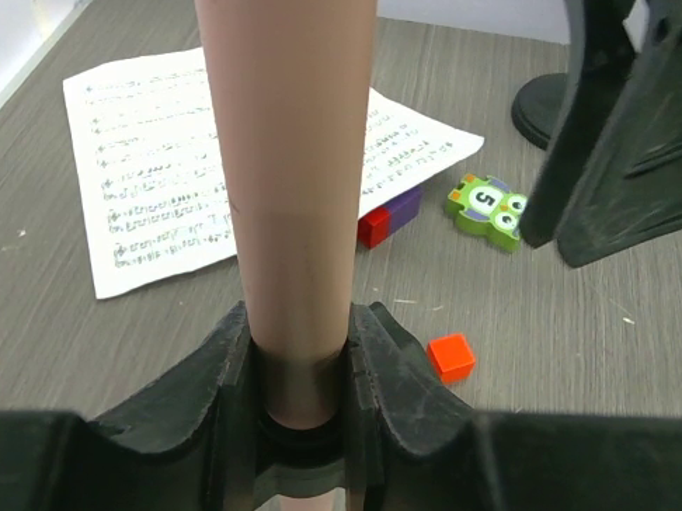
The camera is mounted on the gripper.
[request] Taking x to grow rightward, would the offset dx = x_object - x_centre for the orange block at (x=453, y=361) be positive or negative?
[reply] positive
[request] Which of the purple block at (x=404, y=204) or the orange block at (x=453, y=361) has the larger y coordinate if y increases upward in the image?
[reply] the purple block
